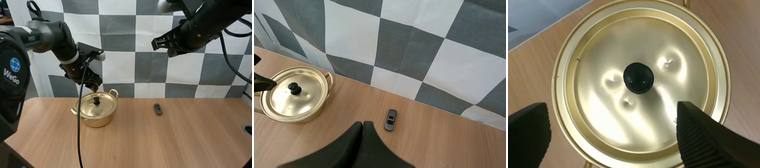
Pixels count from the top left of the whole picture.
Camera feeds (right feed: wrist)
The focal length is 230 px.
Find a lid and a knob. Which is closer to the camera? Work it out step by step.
Lid: at (616, 107), depth ≈ 22.0 cm
Knob: at (637, 78), depth ≈ 19.3 cm
Comparison: 19.3 < 22.0
Closer to the camera: knob
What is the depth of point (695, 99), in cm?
21.6
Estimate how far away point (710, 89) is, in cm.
21.7
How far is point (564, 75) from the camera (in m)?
0.232
